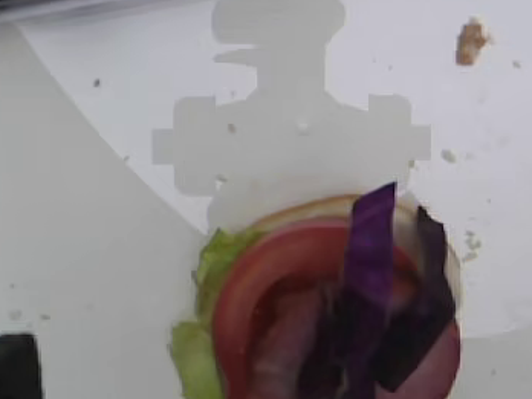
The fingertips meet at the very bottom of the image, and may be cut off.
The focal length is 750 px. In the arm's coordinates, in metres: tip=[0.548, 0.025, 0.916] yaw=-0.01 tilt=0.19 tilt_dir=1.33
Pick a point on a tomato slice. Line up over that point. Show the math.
Tomato slice: at (303, 253)
Where the gripper would land: (283, 246)
Offset right in the picture ≈ 0.006 m
Offset up in the picture ≈ -0.002 m
Picture right, in the arm's axes = (cos(yaw), sin(yaw)) = (cos(-0.01), sin(-0.01)) = (1.000, -0.010)
Picture up, in the arm's axes = (-sin(yaw), cos(yaw)) = (0.010, 1.000)
Move = offset right × picture right + offset up × picture up = 0.006 × (1.000, -0.010) + (-0.002) × (0.010, 1.000) = (0.006, -0.002) m
New position = tip + move = (0.548, 0.025) + (0.006, -0.002) = (0.554, 0.023) m
Distance to move = √(0.006² + (-0.002)²) = 0.006 m
Lined up before moving (within 0.02 m)? 0.006 < 0.02, so yes
